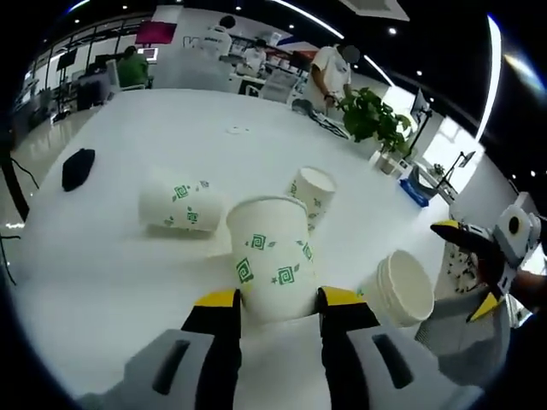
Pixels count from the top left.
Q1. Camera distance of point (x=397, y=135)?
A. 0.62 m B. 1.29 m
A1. A

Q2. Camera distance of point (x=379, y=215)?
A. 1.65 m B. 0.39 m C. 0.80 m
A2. B

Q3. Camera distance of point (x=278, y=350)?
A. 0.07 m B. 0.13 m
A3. B

